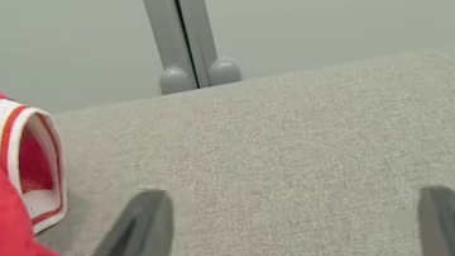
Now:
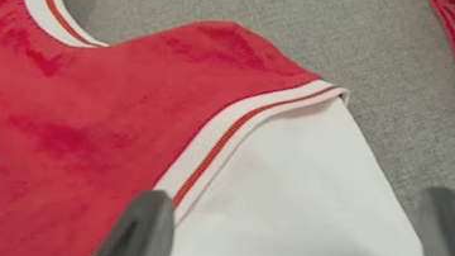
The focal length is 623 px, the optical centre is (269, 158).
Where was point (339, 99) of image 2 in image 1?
out of view
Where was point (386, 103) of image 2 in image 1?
out of view
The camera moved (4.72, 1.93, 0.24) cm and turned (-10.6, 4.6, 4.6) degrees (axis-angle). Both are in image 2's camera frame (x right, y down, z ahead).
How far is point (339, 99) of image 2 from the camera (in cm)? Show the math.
Match in image 1: out of view, so can't triangulate
Depth ≈ 24.4 cm
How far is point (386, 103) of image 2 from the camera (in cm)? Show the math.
Match in image 1: out of view, so can't triangulate
Depth ≈ 26.5 cm
